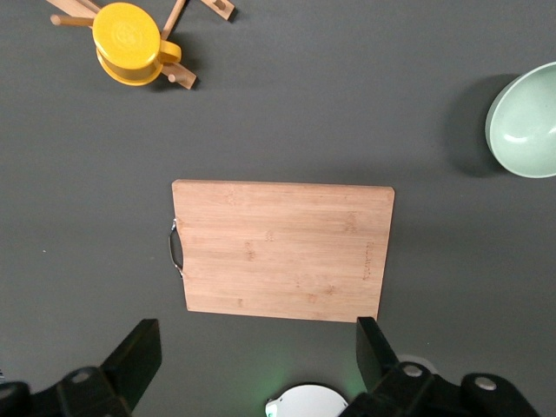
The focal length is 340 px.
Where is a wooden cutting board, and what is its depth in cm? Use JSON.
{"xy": [290, 251], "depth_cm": 53.2}
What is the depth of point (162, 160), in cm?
51.1
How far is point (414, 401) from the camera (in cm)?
9.0
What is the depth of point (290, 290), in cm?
56.0
